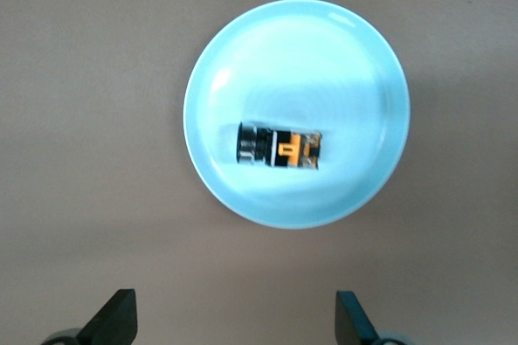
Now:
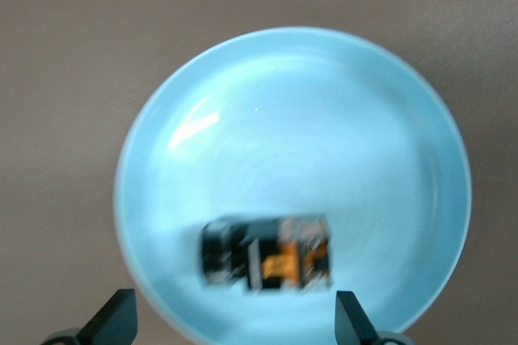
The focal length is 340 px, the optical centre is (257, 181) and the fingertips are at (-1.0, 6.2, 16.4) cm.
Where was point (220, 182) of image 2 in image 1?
[252, 98]
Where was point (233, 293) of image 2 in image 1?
[256, 166]
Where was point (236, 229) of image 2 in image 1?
[260, 129]
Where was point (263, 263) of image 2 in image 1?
[278, 146]
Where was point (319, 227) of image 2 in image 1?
[315, 131]
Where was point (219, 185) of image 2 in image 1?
[251, 100]
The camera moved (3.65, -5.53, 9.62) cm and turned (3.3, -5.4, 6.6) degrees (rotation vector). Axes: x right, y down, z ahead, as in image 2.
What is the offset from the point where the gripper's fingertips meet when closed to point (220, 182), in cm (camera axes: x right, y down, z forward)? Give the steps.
Same point in image 1: (252, 98)
Lens distortion: small
With the camera's turn undone = (252, 98) rotated by (-3.3, 5.4, -6.6) degrees = (276, 118)
Disparity in y = 118 − 182 = -64 px
Pixels from centre = 118 − 181 = -63 px
Depth = (focal length × move down − pixels from centre × move ahead) ÷ disparity = (340 × (-5.53) − (-63) × 9.62) ÷ (-64) = (-1880.2 − (-606.06)) ÷ (-64) = -1274.14 ÷ (-64) = 19.9 cm
Right of the camera = (x − centre x) × depth ÷ focal length = (220 − 257) × 19.9 ÷ 340 = -2.2 cm
Down from the camera = (y − centre y) × depth ÷ focal length = (182 − 181) × 19.9 ÷ 340 = 0.1 cm
From the fingertips = (right, down, depth) − fingertips = (-2.2, 0.1, 19.9) − (-1.0, 6.2, 16.4) = (-1.2, -6.1, 3.5) cm
If I closed now, would that point be between the fingertips? no
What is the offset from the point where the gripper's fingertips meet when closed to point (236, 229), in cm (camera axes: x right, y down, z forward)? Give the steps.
Same point in image 1: (260, 129)
Lens distortion: small
With the camera's turn undone = (260, 129) rotated by (-3.3, 5.4, -6.6) degrees = (287, 147)
Disparity in y = 147 − 229 = -82 px
Pixels from centre = 147 − 181 = -34 px
Depth = (focal length × move down − pixels from centre × move ahead) ÷ disparity = (340 × (-5.53) − (-34) × 9.62) ÷ (-82) = (-1880.2 − (-327.08)) ÷ (-82) = -1553.12 ÷ (-82) = 18.9 cm
Right of the camera = (x − centre x) × depth ÷ focal length = (236 − 257) × 18.9 ÷ 340 = -1.2 cm
Down from the camera = (y − centre y) × depth ÷ focal length = (229 − 181) × 18.9 ÷ 340 = 2.7 cm
From the fingertips = (right, down, depth) − fingertips = (-1.2, 2.7, 18.9) − (-1.0, 6.2, 16.4) = (-0.2, -3.5, 2.5) cm
If I closed now, would that point be between the fingertips? no
